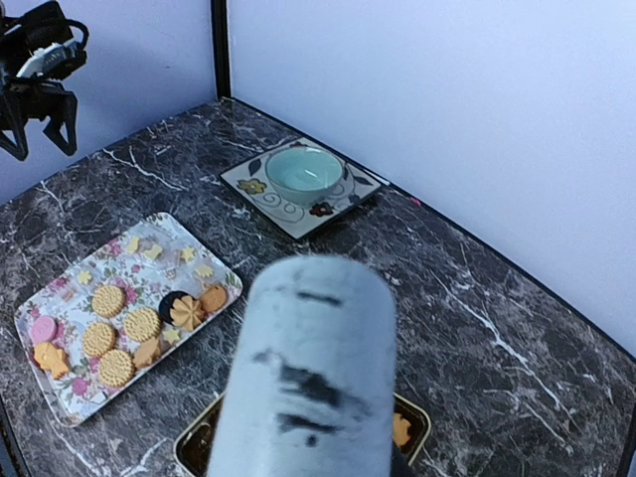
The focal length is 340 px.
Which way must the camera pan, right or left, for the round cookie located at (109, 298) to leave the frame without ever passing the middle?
Right
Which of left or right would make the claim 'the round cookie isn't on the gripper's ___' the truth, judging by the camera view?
Right
